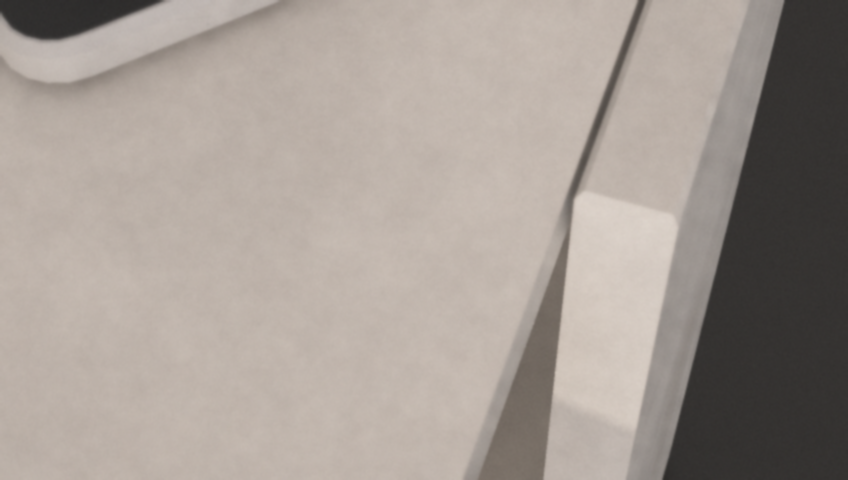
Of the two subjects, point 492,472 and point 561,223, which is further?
point 492,472

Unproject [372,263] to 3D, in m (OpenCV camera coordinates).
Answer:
(-0.007, 0.003, 0.206)

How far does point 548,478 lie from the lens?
282mm

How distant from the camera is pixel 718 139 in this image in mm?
259

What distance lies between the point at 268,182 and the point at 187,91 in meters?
0.02

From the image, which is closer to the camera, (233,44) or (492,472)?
(233,44)

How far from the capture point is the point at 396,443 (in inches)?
7.55

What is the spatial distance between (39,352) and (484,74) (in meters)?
0.07

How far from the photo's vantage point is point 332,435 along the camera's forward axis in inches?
7.58

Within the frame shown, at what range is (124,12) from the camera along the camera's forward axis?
21.9 cm

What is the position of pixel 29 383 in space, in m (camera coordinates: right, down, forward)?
(-0.048, 0.017, 0.197)

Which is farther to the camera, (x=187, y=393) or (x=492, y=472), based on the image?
(x=492, y=472)

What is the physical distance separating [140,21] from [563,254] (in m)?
0.25

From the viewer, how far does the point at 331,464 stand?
0.19 meters

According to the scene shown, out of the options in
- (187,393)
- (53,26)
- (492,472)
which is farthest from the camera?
(492,472)

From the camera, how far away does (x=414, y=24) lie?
0.748ft

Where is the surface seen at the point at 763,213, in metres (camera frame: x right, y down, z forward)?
(0.154, -0.012, 0.734)

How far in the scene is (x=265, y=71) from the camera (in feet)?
0.73

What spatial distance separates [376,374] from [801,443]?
0.51 meters

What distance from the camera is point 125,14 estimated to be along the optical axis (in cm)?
21.9

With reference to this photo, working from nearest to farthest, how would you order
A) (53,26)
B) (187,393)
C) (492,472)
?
(187,393), (53,26), (492,472)

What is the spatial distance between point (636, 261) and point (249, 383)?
5.7 cm

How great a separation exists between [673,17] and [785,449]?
470 millimetres
